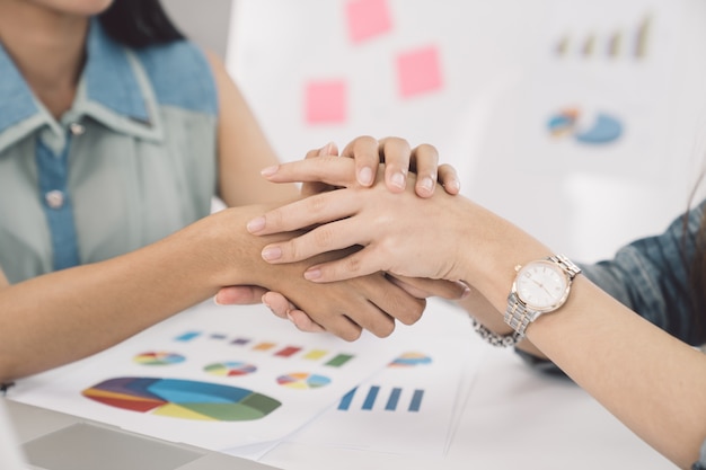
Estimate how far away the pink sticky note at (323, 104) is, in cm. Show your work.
Edges: (325, 80), (325, 124)
True size ≈ 14.4 cm
Apparent size = 124 - 80 = 44 px
Focal length ≈ 700 px
Depth = focal length · true size / apparent size = 700 · 14.4 / 44 = 229.1 cm
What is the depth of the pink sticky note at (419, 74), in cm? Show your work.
Edges: (414, 50), (423, 93)
True size ≈ 13.9 cm
Apparent size = √((423 - 414)² + (93 - 50)²) = 44 px
Depth = focal length · true size / apparent size = 700 · 13.9 / 44 = 221.1 cm
